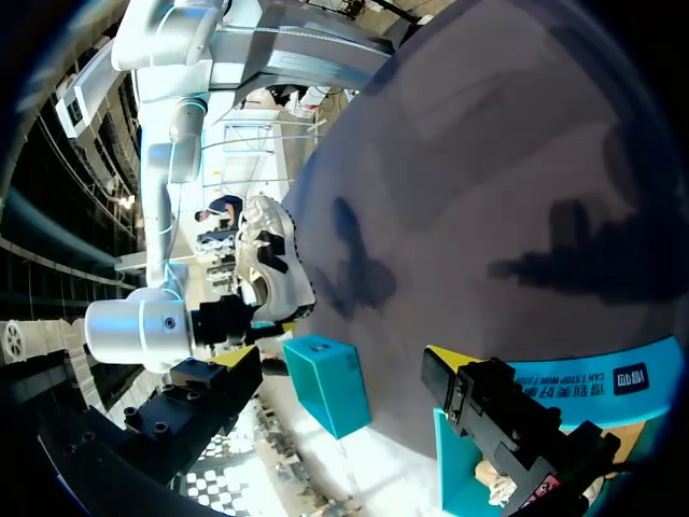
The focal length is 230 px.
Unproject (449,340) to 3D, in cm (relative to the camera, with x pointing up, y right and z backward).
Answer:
(-14.1, 19.5, -36.8)

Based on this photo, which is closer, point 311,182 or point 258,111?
point 311,182

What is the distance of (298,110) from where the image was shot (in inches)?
82.54

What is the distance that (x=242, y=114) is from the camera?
2.758 m

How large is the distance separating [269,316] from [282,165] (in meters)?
3.109

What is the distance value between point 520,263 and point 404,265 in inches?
9.32

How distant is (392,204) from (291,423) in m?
7.386

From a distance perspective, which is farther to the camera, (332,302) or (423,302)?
(332,302)

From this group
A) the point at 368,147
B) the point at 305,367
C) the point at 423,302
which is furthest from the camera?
the point at 305,367

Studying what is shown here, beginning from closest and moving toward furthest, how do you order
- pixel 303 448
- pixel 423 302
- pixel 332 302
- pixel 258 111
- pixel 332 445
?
1. pixel 423 302
2. pixel 332 302
3. pixel 258 111
4. pixel 332 445
5. pixel 303 448

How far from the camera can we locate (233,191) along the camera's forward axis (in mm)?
4137

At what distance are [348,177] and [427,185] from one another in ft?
0.843

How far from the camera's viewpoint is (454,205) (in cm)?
32.7

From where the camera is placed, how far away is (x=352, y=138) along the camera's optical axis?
52.0cm

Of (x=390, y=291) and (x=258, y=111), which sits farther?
(x=258, y=111)

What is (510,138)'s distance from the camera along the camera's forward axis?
0.217 metres

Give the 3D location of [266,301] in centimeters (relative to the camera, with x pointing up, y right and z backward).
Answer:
(-6.7, -13.7, -38.9)

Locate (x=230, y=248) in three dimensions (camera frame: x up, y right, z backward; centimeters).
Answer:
(31.2, -228.4, -424.9)

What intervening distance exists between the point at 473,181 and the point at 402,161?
0.159 meters

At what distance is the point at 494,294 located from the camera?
0.287 metres

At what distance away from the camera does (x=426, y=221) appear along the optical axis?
38.3 cm

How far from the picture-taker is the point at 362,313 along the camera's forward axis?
0.599 m

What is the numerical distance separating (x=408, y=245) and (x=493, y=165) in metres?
0.224
